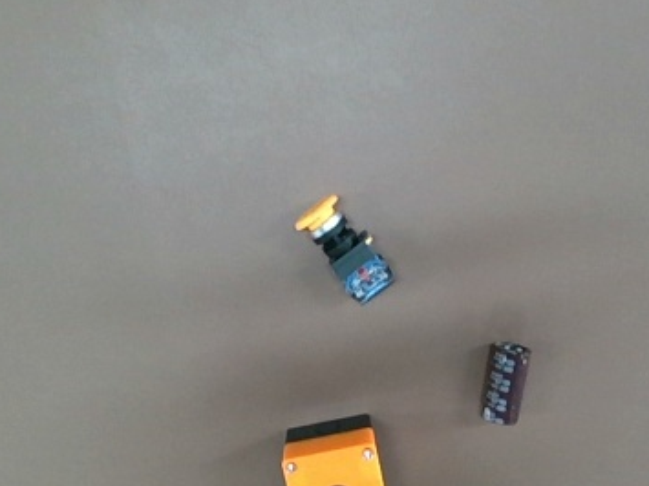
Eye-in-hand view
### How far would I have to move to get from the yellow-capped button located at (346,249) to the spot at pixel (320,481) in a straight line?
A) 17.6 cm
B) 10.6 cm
A) 17.6 cm

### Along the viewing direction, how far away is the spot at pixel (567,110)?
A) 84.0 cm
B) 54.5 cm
B) 54.5 cm

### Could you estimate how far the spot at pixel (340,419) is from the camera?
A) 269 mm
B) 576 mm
B) 576 mm

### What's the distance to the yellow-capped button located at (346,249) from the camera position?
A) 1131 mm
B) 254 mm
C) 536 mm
C) 536 mm

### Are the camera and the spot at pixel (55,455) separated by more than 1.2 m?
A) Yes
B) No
B) No

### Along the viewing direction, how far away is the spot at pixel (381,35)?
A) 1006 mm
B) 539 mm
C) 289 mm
B) 539 mm

